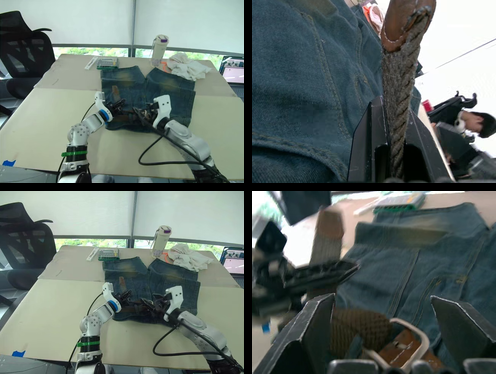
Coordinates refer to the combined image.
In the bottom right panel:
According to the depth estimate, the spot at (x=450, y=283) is 21.0 cm from the camera.
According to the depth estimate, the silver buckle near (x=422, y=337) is 14.8 cm from the camera.
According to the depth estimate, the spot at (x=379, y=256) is 30.9 cm from the camera.
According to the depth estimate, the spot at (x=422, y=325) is 17.0 cm from the camera.
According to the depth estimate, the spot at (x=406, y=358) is 13.3 cm from the camera.
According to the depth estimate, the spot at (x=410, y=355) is 13.5 cm from the camera.
